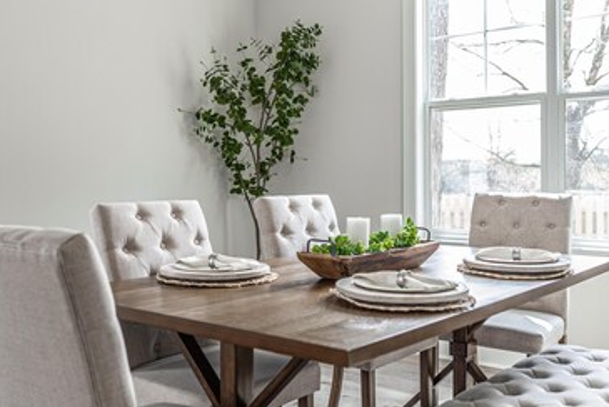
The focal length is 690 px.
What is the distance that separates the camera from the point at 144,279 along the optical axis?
83.4 inches

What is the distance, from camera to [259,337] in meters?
1.36

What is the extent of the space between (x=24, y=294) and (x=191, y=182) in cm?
335

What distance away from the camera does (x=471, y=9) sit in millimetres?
4030

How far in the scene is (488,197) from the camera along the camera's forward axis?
311 centimetres

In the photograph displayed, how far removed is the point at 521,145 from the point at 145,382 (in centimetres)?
260

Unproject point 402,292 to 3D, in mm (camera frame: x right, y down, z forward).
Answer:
(228, 207, 1625)

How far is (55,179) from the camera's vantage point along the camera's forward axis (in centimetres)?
375

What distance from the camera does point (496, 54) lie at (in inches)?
155

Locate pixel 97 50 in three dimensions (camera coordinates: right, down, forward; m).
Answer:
(-1.20, -0.89, 3.94)

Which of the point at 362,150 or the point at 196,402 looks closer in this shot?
the point at 196,402

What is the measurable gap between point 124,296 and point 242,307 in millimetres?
373

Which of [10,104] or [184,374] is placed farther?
[10,104]

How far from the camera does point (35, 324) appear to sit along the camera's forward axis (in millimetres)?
1248

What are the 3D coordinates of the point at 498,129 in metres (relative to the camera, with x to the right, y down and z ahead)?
(1.10, -0.43, 3.95)

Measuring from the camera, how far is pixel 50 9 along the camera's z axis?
3.70 meters

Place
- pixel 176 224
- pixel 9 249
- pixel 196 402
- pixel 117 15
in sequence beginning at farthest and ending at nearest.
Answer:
pixel 117 15 → pixel 176 224 → pixel 196 402 → pixel 9 249

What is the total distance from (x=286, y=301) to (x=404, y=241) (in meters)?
0.62

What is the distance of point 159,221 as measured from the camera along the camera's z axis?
2433mm

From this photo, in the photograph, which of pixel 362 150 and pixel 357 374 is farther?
pixel 362 150

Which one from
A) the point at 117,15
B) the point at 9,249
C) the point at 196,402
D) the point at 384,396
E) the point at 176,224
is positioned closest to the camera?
the point at 9,249

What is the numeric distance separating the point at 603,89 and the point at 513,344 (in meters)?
1.62

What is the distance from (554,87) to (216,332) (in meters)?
2.89
